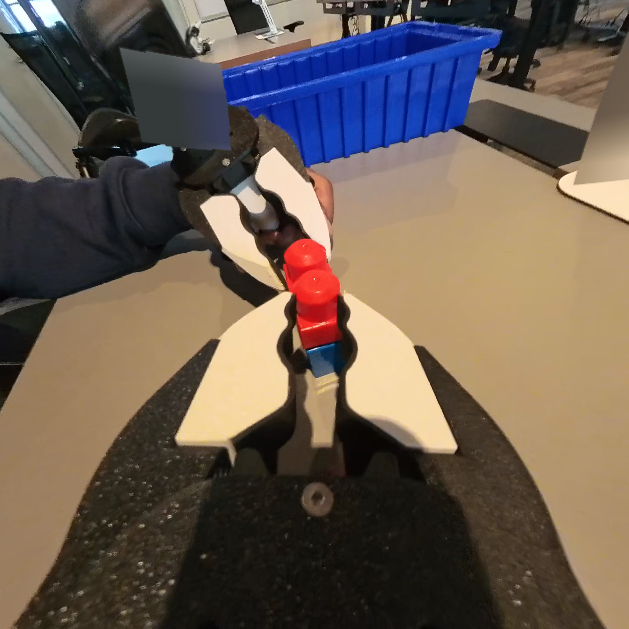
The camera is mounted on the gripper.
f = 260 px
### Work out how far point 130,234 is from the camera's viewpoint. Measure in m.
About 0.279 metres.

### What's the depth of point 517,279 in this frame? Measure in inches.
About 8.7 inches.

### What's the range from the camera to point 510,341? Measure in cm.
About 18.9 centimetres.

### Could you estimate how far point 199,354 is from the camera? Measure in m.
About 0.088 metres.

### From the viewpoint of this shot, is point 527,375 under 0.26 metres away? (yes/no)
Yes.

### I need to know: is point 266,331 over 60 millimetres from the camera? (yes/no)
Yes.

